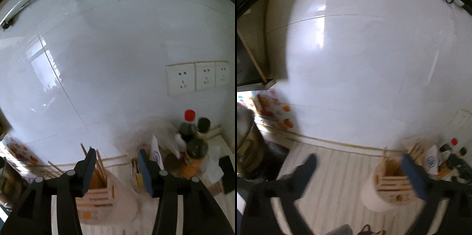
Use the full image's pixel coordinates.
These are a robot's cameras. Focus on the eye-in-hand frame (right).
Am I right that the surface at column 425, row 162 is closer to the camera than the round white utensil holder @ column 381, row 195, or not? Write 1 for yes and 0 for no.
0

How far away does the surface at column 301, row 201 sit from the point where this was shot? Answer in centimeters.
30.4 cm

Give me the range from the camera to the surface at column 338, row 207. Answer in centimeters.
30.6 cm

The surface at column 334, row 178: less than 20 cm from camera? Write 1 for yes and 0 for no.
0

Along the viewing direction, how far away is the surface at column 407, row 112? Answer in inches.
12.9 in

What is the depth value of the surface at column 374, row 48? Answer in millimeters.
226 mm

